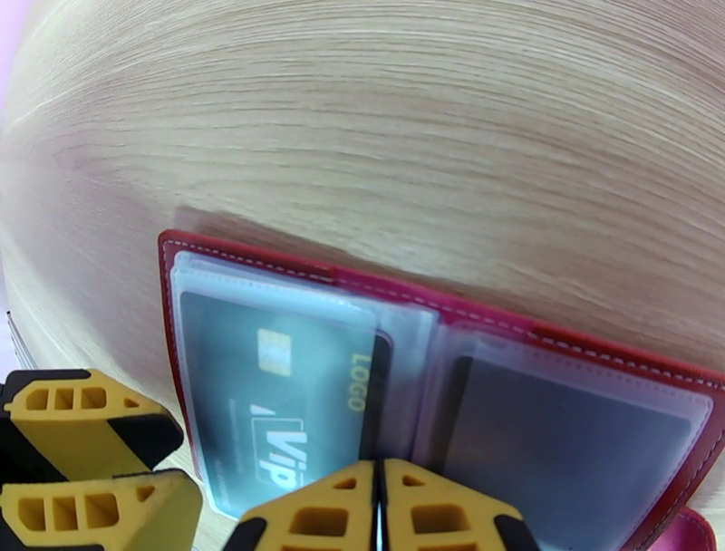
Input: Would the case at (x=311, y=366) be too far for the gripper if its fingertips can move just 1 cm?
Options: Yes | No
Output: Yes
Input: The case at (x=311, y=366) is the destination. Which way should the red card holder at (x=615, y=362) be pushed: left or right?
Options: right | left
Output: left
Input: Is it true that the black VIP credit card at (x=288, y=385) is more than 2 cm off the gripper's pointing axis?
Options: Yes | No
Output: Yes
